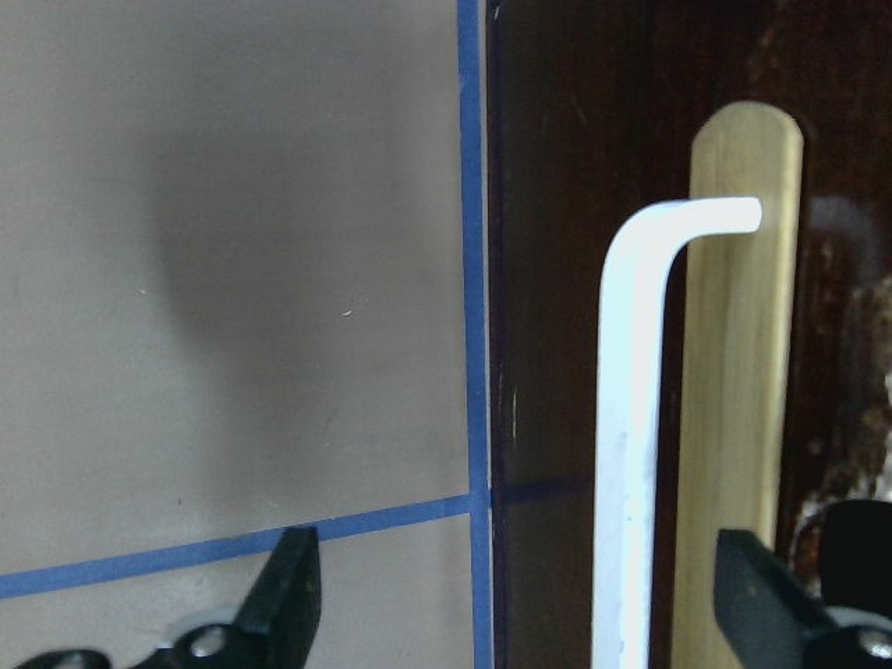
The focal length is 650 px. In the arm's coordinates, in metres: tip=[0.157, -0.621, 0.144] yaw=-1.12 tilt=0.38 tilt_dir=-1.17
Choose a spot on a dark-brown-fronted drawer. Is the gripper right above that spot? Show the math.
Dark-brown-fronted drawer: pixel (558, 279)
Spot straight below the gripper: (371, 356)
Error right in the image ≈ 0.055 m
Error up in the image ≈ 0.039 m
Image right, in the arm's axes = (cos(yaw), sin(yaw)) = (cos(-1.12), sin(-1.12)) = (0.436, -0.900)
Image up, in the arm's axes = (-sin(yaw), cos(yaw)) = (0.900, 0.436)
Move = error right × image right + error up × image up = 0.055 × (0.436, -0.900) + 0.039 × (0.900, 0.436) = (0.059, -0.032) m
New position = tip + move = (0.157, -0.621) + (0.059, -0.032) = (0.216, -0.653) m
Distance to move = √(0.059² + (-0.032)²) = 0.067 m
Lined up (within 0.02 m)? 0.067 ≥ 0.02, so no
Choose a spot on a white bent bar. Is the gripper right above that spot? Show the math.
White bent bar: pixel (627, 417)
Spot straight below the gripper: (371, 356)
Error right in the image ≈ 0.016 m
Error up in the image ≈ 0.024 m, after correcting for the viewing angle (in raw pixels, the point is below the landing spot)
Image right, in the arm's axes = (cos(yaw), sin(yaw)) = (cos(-1.12), sin(-1.12)) = (0.436, -0.900)
Image up, in the arm's axes = (-sin(yaw), cos(yaw)) = (0.900, 0.436)
Move = error right × image right + error up × image up = 0.016 × (0.436, -0.900) + 0.024 × (0.900, 0.436) = (0.029, -0.004) m
New position = tip + move = (0.157, -0.621) + (0.029, -0.004) = (0.186, -0.625) m
Distance to move = √(0.029² + (-0.004)²) = 0.029 m
Lined up (within 0.02 m)? 0.029 ≥ 0.02, so no
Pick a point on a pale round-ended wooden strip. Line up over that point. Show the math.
Pale round-ended wooden strip: pixel (739, 349)
Spot straight below the gripper: (371, 356)
Error right in the image ≈ 0.044 m
Error up in the image ≈ 0.036 m
Image right, in the arm's axes = (cos(yaw), sin(yaw)) = (cos(-1.12), sin(-1.12)) = (0.436, -0.900)
Image up, in the arm's axes = (-sin(yaw), cos(yaw)) = (0.900, 0.436)
Move = error right × image right + error up × image up = 0.044 × (0.436, -0.900) + 0.036 × (0.900, 0.436) = (0.052, -0.024) m
New position = tip + move = (0.157, -0.621) + (0.052, -0.024) = (0.209, -0.645) m
Distance to move = √(0.052² + (-0.024)²) = 0.057 m
Lined up before the move (within 0.02 m)? 0.057 ≥ 0.02, so no
